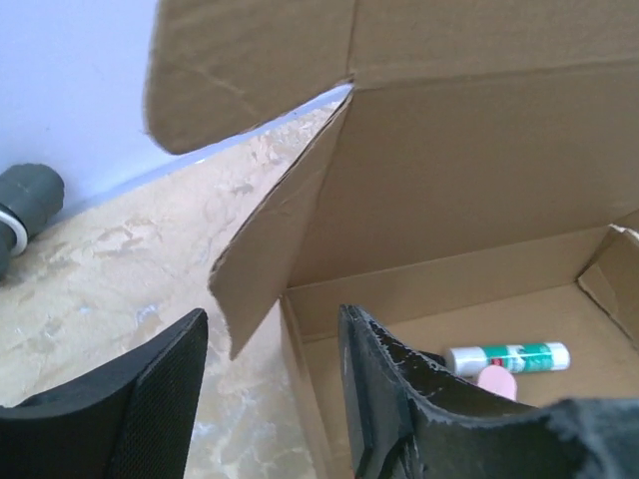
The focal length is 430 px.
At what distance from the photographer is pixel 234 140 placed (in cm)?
49.4

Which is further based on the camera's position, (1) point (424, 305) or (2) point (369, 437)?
(1) point (424, 305)

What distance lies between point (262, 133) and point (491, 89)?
16.08 inches

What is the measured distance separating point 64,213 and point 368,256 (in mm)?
310

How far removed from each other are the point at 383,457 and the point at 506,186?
0.144 metres

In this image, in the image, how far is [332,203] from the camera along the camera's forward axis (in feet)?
0.557

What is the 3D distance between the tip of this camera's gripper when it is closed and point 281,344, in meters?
0.173

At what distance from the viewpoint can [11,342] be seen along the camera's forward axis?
29.7 centimetres

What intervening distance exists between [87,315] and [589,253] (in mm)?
385

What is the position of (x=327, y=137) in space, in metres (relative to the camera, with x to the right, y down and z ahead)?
(0.002, -0.030, 0.126)

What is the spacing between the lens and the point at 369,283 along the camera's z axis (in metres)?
0.280

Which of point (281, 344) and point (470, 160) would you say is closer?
point (470, 160)

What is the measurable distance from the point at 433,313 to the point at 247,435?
16.0cm

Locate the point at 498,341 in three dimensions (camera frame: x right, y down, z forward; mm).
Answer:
(131, 75, 320)

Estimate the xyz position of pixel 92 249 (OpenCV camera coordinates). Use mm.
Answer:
(-198, 9, 364)

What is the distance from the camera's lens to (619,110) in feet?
0.521

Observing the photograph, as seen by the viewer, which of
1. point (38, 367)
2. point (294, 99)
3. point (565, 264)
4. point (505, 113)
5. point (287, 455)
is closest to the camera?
point (294, 99)

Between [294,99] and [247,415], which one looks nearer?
[294,99]

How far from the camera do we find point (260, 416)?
0.903 ft

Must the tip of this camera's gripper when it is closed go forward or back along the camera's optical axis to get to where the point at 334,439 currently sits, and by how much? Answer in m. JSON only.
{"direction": "forward", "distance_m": 0.121}

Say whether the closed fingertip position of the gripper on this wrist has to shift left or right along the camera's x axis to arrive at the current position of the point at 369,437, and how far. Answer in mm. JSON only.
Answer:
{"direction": "right", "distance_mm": 27}

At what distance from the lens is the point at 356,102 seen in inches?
4.55

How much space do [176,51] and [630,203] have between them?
0.965 ft

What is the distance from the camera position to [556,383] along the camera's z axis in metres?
0.304

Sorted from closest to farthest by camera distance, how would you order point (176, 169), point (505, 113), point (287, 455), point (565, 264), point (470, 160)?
point (505, 113) < point (470, 160) < point (287, 455) < point (565, 264) < point (176, 169)

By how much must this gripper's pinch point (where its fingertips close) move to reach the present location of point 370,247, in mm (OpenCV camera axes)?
(41, -21, 82)

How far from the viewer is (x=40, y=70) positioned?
34.6 cm
